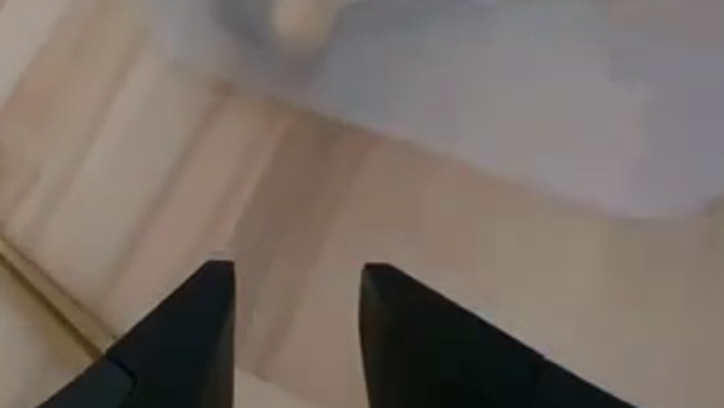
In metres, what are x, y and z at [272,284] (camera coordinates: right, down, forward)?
(-0.025, 0.022, 0.212)

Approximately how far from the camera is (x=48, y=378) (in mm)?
199

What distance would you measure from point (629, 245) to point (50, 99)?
0.586 ft

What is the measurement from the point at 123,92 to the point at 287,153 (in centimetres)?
5.8

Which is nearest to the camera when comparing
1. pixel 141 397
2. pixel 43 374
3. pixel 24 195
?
pixel 141 397

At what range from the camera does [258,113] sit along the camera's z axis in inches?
9.18

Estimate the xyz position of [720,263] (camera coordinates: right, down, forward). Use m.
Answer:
(0.093, 0.015, 0.217)

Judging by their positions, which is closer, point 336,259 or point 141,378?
point 141,378

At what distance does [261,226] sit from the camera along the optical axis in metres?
0.22

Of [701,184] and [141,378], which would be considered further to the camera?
[701,184]

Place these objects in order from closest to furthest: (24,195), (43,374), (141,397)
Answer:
(141,397), (43,374), (24,195)

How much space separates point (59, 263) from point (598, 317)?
0.488 ft

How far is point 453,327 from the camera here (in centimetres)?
8.6

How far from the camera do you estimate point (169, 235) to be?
0.22 m

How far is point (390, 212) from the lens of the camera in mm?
221

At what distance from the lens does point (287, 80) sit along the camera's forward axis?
0.23m

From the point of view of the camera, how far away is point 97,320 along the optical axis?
205mm

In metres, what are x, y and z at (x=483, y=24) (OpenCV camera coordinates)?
(0.034, -0.052, 0.224)

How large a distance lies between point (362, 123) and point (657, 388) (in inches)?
4.12

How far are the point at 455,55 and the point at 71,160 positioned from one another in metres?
0.12

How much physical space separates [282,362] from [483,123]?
0.09m

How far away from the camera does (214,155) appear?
0.745 ft
